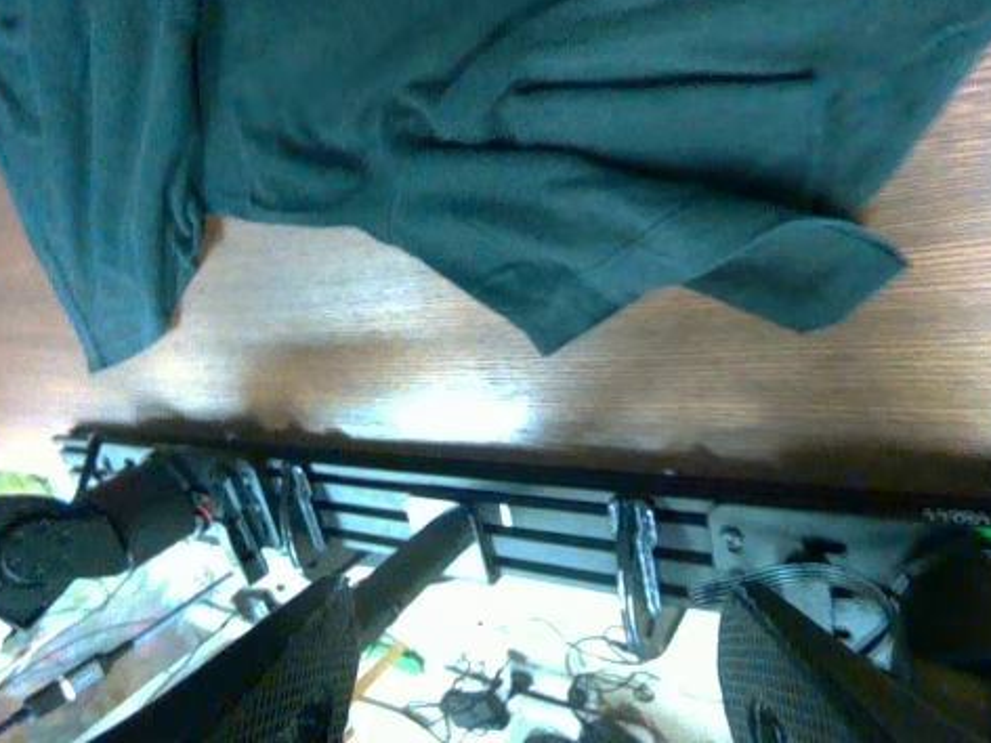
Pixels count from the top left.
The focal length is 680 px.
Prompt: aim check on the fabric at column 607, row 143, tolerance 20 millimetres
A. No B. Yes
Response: A

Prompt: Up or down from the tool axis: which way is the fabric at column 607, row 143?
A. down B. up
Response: B

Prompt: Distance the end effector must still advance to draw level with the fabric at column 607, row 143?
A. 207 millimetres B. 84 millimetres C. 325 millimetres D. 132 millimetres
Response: A

